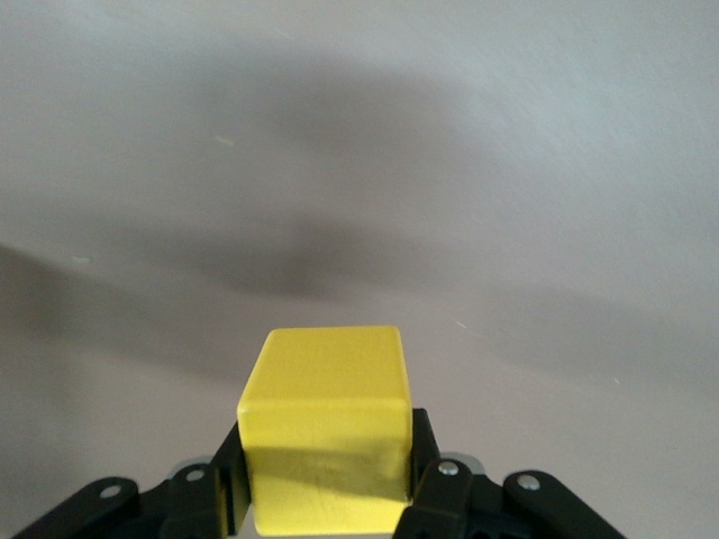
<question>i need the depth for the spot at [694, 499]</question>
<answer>About 32.6 centimetres.</answer>
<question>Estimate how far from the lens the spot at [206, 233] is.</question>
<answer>About 30.9 centimetres.</answer>
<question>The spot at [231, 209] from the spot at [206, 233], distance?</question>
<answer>About 2.8 centimetres.</answer>
